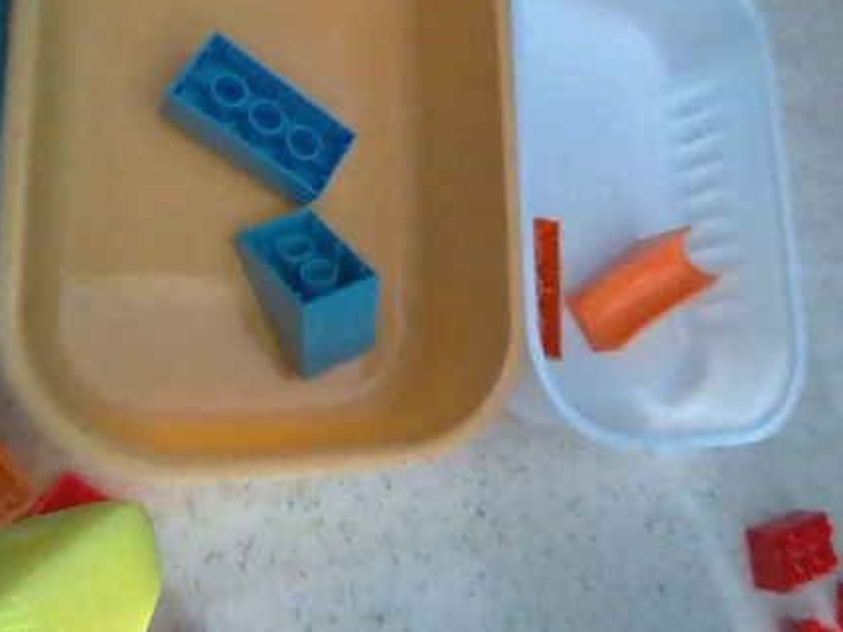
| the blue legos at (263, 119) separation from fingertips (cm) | 23.2 |
